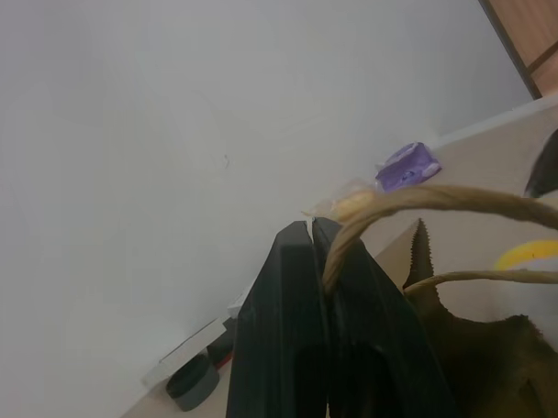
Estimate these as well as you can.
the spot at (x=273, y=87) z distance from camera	32 in
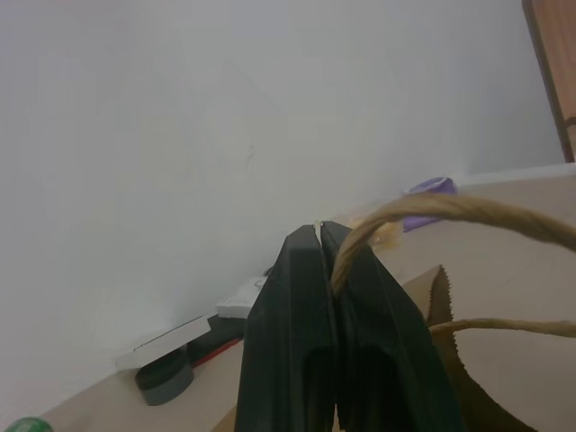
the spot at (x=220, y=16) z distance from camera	30 in
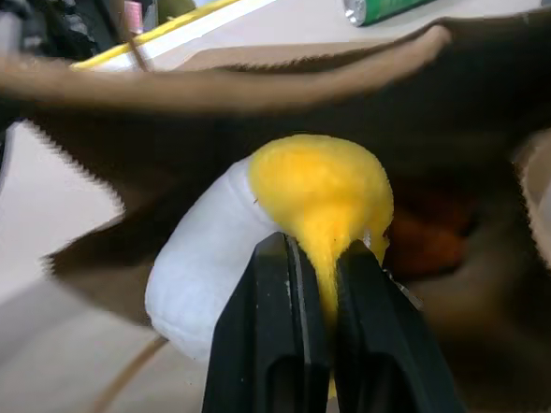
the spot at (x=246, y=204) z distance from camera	4 in
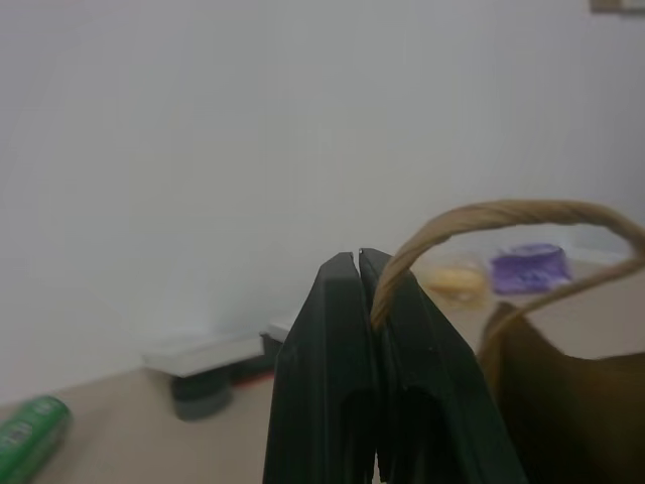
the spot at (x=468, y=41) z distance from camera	31 in
